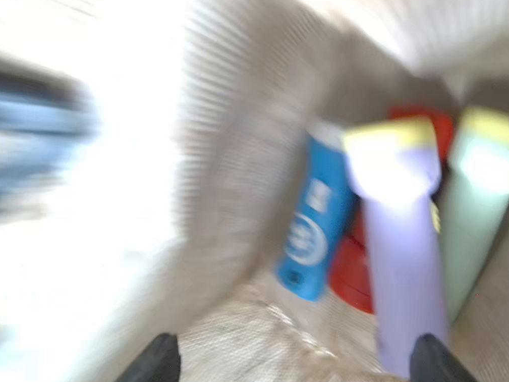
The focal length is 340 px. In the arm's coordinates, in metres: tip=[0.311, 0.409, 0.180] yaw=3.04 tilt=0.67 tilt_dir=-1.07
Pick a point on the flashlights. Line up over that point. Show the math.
Flashlights: pixel (400, 241)
Spot straight below the gripper: (372, 281)
Gap right in the picture ≈ 0.015 m
Gap up in the picture ≈ 0.020 m
Picture right, in the arm's axes = (cos(yaw), sin(yaw)) = (cos(3.04), sin(3.04)) = (-0.995, 0.101)
Picture up, in the arm's axes = (-sin(yaw), cos(yaw)) = (-0.101, -0.995)
Move = gap right × picture right + gap up × picture up = 0.015 × (-0.995, 0.101) + 0.020 × (-0.101, -0.995) = (-0.017, -0.018) m
Goal = tip + move = (0.311, 0.409) + (-0.017, -0.018) = (0.294, 0.391) m
Length of the move = √((-0.017)² + (-0.018)²) = 0.025 m
Lined up to begin with (within 0.02 m)? 0.025 ≥ 0.02, so no
